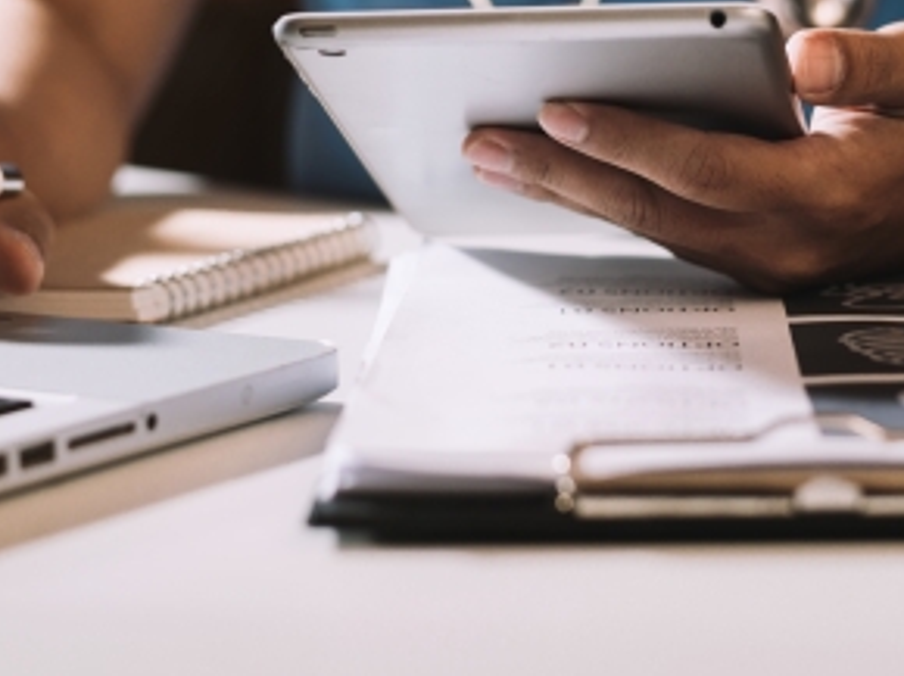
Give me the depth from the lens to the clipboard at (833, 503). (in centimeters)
56 centimeters
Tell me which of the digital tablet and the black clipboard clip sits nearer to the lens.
the black clipboard clip
